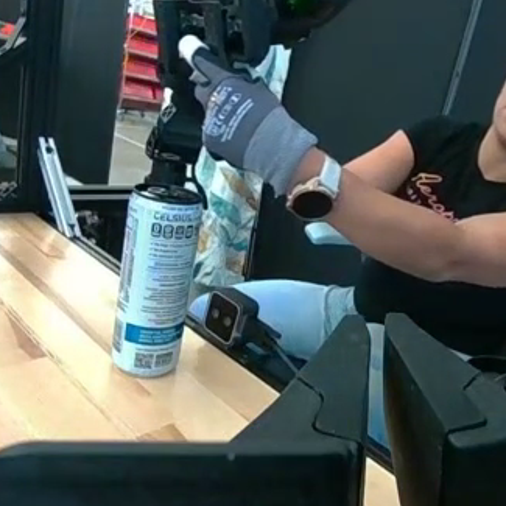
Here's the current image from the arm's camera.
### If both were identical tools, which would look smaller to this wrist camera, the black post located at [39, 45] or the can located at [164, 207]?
the black post

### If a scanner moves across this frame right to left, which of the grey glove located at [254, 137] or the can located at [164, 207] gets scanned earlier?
the grey glove

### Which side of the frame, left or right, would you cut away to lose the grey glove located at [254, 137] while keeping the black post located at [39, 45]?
right

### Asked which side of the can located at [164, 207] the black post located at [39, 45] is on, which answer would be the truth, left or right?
left

